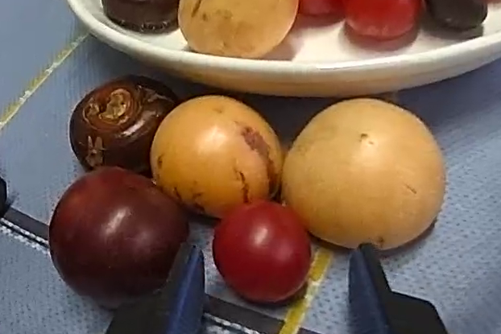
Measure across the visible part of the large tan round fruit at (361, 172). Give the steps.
Actual size ~ 4.5 cm
Edge pixels: (283, 171), (445, 175)
Apparent size = sqrt((445 - 283)**2 + (175 - 171)**2) = 162 px
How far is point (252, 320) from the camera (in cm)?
13.1
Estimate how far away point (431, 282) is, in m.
0.131
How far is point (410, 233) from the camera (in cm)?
12.9
